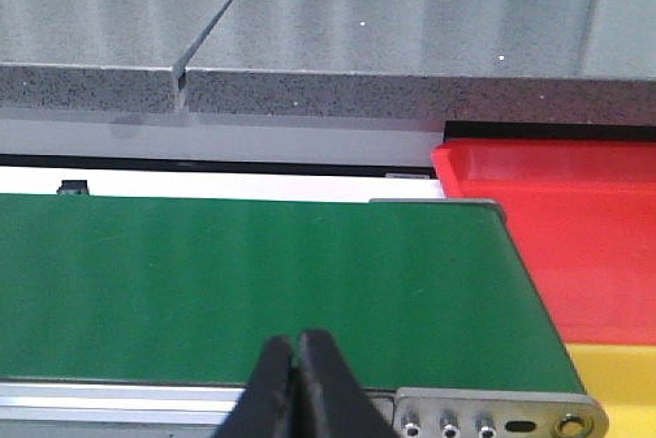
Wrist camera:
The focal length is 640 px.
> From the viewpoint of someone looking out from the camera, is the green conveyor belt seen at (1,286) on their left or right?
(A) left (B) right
(A)
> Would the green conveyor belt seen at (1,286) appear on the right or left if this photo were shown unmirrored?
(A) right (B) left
(B)
